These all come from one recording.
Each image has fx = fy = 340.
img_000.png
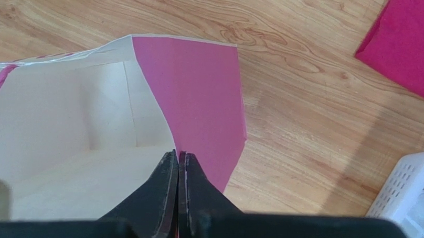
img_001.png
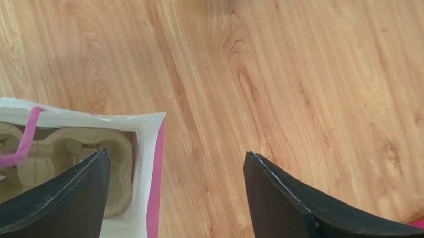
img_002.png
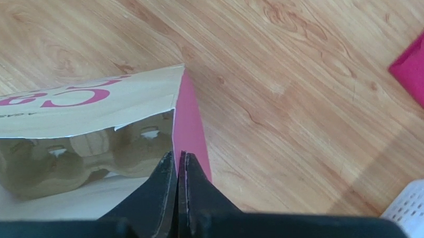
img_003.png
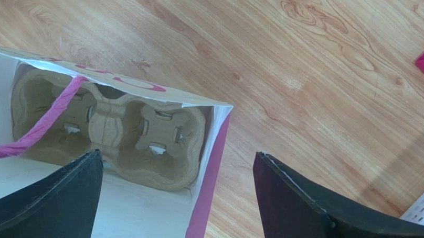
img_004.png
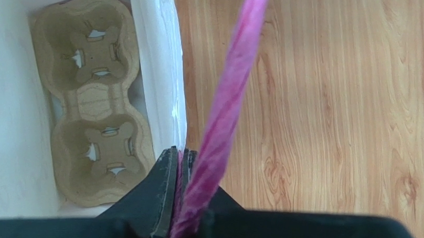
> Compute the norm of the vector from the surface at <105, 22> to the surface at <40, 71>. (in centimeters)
roughly 8.8 cm
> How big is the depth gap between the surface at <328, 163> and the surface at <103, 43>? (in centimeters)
Just about 8.6 cm.
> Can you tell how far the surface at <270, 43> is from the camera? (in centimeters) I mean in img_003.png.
40.1 cm.
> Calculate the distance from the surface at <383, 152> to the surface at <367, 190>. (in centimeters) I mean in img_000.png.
Just about 5.2 cm.
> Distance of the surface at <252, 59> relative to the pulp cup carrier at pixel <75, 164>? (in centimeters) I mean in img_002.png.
Just about 23.0 cm.
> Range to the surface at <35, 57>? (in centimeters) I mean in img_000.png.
Depth: 42.9 cm.
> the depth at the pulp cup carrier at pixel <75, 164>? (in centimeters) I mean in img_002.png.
Roughly 33.1 cm.
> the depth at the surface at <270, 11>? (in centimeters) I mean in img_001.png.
Looks like 49.9 cm.
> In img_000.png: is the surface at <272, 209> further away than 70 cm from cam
No.
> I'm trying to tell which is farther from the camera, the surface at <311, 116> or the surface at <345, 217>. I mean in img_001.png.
The surface at <311, 116> is further away.
